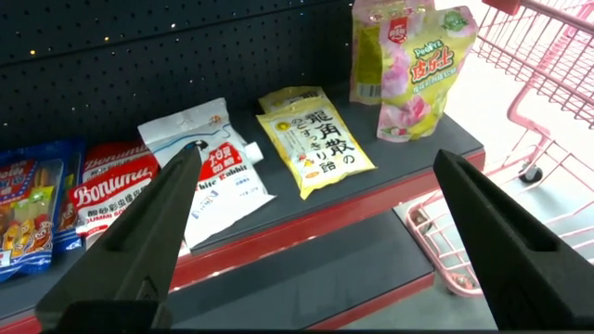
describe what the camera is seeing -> A gripper is held over a dark store shelf with a red edge holding several colorful snack packets, with a pink wire cart off to the right.
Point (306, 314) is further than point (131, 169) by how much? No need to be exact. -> 274 mm
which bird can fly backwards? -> the hummingbird
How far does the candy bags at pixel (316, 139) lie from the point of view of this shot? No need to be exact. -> 496 mm
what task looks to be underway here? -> picking or stocking snack packets
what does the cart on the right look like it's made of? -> It looks like pink-coated metal wire.
